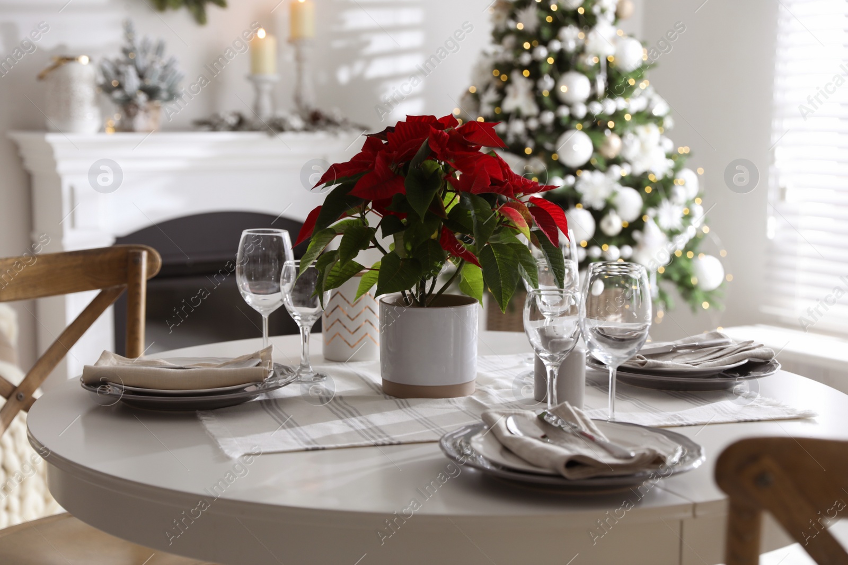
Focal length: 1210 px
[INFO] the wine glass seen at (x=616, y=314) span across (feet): 0.3
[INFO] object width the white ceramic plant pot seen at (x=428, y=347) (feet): 0.5
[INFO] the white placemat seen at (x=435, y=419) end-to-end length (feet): 2.5
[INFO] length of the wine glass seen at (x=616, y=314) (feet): 0.6
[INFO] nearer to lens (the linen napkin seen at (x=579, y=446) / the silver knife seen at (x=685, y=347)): linen napkin
